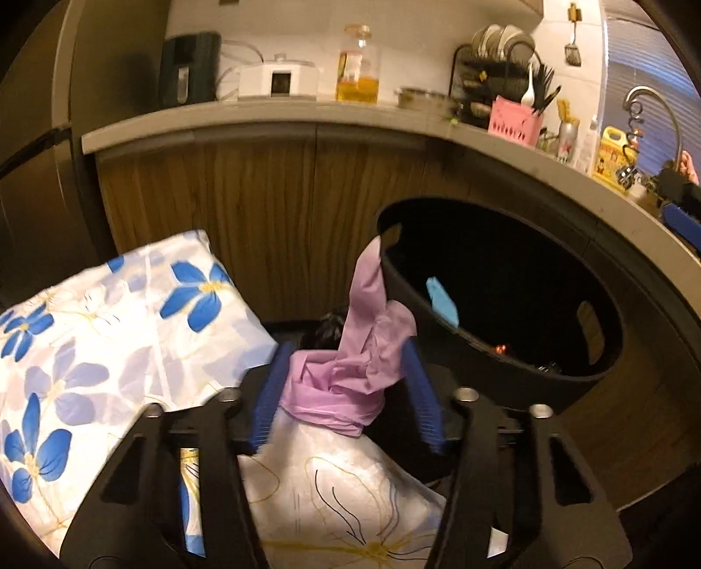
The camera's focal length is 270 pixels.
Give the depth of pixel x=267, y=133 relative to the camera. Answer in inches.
20.7 inches

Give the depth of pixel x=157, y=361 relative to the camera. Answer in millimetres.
152 millimetres

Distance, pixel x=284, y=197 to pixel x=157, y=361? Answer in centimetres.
54.7 centimetres

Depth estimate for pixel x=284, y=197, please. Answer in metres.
0.631 metres

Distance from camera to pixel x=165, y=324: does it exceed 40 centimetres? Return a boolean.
false

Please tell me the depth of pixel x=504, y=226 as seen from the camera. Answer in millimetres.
255 millimetres

